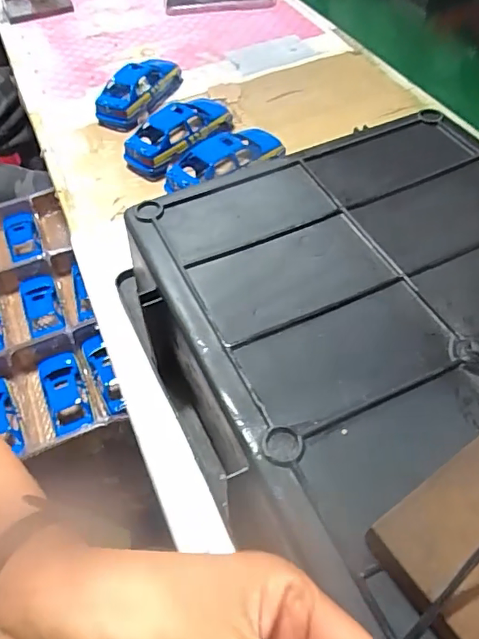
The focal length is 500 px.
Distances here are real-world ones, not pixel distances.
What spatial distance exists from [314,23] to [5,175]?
0.574 meters

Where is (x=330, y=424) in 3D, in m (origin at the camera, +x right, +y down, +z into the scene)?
(0.046, 0.053, 0.253)

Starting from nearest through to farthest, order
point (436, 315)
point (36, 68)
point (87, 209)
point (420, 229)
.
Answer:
point (436, 315)
point (420, 229)
point (87, 209)
point (36, 68)

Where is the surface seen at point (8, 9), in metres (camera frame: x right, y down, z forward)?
(-0.389, -0.522, 0.845)

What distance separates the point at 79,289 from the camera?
2.342ft

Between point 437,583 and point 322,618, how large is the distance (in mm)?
53

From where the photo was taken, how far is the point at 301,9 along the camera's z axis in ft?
2.551

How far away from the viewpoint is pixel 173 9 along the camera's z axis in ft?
2.553

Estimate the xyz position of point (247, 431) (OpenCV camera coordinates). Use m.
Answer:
(0.004, 0.056, 0.251)

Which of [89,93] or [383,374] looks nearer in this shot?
[383,374]

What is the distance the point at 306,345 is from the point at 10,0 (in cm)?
88.4

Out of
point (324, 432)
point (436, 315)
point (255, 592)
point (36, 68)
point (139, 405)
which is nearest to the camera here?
point (255, 592)

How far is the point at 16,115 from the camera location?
1109 millimetres

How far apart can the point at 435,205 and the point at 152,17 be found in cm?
63.8

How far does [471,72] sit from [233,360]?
1.265 metres

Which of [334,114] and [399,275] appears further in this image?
[334,114]

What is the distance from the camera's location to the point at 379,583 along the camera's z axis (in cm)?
20.9

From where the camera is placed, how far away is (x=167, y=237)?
1.096 feet

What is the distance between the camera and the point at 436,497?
0.213m

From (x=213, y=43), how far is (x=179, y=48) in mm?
49

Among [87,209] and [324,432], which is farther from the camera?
[87,209]

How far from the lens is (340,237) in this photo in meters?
0.333

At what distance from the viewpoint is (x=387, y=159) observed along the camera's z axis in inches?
14.94
